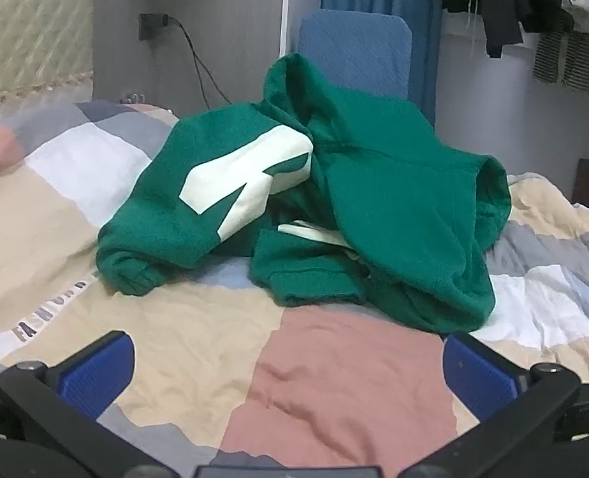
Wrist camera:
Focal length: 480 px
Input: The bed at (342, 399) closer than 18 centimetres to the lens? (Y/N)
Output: N
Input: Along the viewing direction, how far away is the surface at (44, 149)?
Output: 62.1 centimetres
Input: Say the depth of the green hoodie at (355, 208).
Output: 57.7 centimetres
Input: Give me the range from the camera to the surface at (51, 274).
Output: 47.0 centimetres
